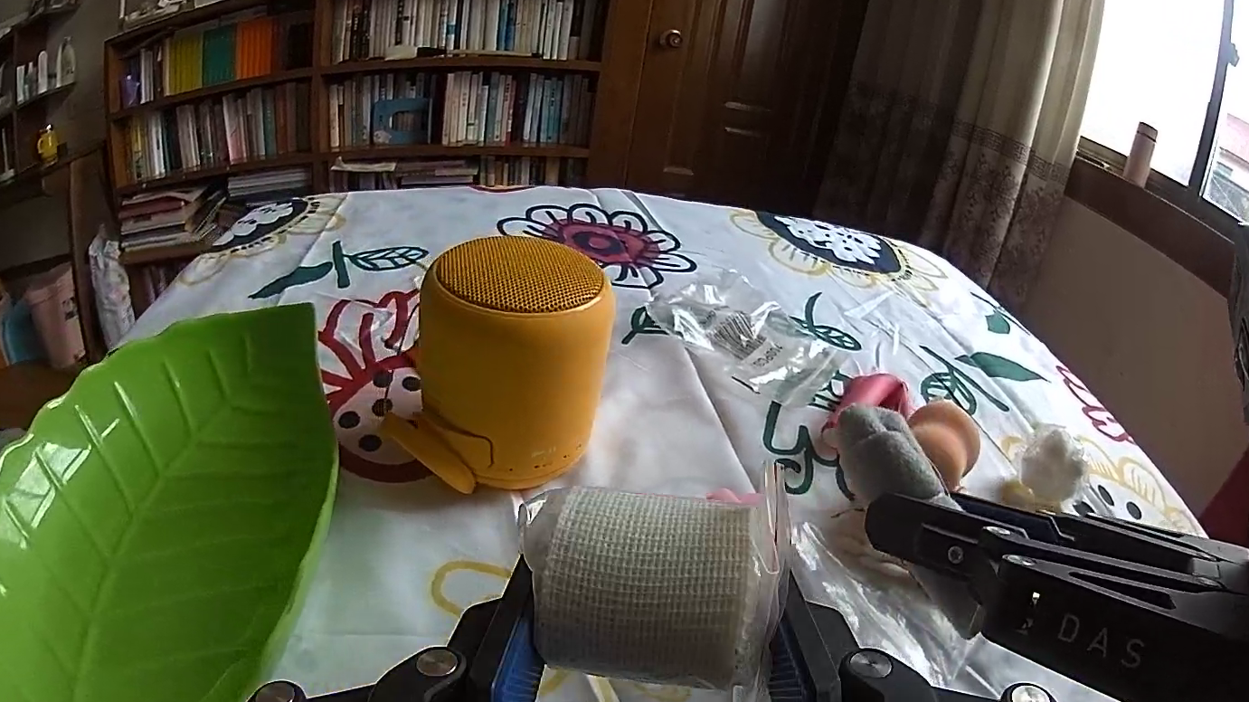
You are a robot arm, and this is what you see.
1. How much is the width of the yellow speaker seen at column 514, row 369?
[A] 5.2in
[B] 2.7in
[B] 2.7in
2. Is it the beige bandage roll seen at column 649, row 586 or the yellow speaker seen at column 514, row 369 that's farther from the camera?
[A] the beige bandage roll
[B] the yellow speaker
[B] the yellow speaker
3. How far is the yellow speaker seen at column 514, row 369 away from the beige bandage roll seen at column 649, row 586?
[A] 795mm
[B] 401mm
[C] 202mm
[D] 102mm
[D] 102mm
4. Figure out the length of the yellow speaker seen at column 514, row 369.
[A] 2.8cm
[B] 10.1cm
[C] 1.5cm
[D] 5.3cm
[B] 10.1cm
